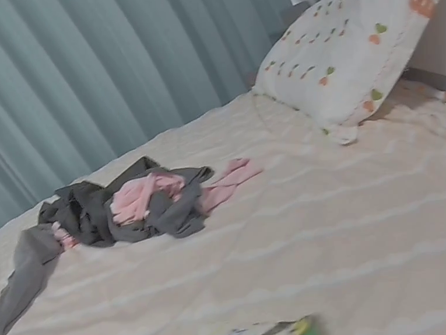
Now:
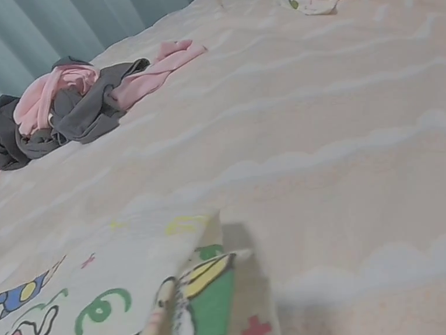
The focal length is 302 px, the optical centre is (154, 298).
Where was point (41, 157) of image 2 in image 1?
[134, 242]
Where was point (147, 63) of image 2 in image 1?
[212, 171]
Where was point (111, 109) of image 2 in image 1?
[197, 213]
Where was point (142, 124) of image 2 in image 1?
[232, 232]
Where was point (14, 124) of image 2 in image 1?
[107, 211]
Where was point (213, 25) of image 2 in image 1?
[262, 142]
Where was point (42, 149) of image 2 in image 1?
[134, 236]
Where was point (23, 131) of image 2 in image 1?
[118, 219]
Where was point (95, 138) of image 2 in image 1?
[187, 235]
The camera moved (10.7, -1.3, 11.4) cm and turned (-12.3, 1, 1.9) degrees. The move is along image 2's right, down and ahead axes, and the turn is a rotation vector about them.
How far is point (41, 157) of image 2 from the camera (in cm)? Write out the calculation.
Match in image 1: (134, 242)
Lens distortion: too large to triangulate
Estimated depth ≈ 38.1 cm
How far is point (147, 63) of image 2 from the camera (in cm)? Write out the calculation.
Match in image 1: (212, 171)
Lens distortion: too large to triangulate
Estimated depth ≈ 41.3 cm
